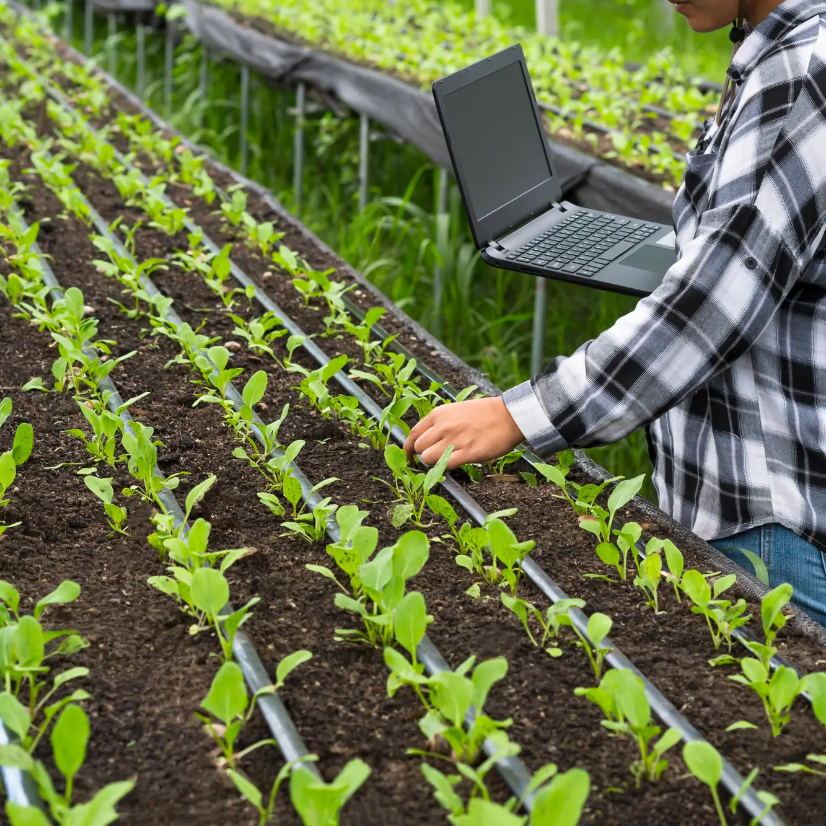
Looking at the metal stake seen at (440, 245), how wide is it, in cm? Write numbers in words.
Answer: two centimetres
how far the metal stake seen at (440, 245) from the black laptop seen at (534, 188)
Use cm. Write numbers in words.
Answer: one hundred forty-nine centimetres
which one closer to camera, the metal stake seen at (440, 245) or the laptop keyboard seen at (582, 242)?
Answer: the laptop keyboard
